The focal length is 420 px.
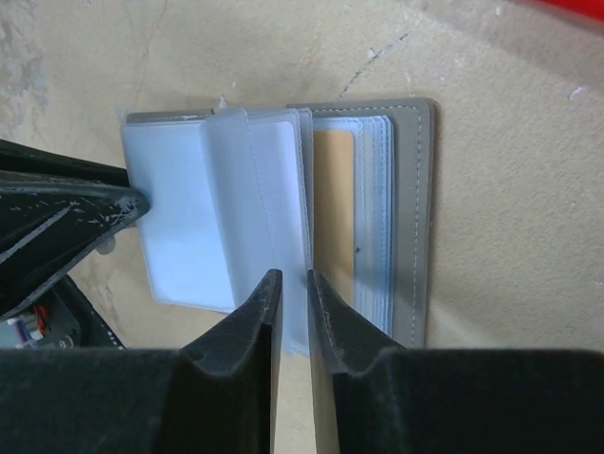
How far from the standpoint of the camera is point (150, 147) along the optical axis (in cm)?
19.7

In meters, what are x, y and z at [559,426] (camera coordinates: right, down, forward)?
(0.019, 0.015, 0.030)

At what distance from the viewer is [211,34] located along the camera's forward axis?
0.606 ft

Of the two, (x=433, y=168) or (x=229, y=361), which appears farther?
(x=433, y=168)

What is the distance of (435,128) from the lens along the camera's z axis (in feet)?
0.445

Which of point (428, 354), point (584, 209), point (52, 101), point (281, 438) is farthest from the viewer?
point (52, 101)

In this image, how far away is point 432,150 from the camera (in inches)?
5.44

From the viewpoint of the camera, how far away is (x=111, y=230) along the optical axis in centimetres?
19.5

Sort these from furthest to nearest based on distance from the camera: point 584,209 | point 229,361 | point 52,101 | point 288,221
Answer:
point 52,101 > point 288,221 > point 584,209 > point 229,361

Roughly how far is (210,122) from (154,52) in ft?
0.213

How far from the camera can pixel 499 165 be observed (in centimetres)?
12.7

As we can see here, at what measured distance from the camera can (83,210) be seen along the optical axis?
18.2cm

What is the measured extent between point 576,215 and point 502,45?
2.08 inches

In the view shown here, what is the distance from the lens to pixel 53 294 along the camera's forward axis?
0.360 metres

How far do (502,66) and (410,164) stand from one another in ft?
0.130

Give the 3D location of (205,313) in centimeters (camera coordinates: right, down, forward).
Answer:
(-5.8, 5.2, 24.6)

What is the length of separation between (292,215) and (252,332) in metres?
0.082

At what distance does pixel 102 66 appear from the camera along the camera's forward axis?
9.57 inches

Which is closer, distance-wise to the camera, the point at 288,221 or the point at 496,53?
the point at 496,53

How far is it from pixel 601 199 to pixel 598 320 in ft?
0.119

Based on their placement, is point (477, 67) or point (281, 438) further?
point (281, 438)

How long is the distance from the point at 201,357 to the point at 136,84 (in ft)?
0.651

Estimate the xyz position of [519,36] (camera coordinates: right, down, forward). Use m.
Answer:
(0.060, -0.053, 0.115)
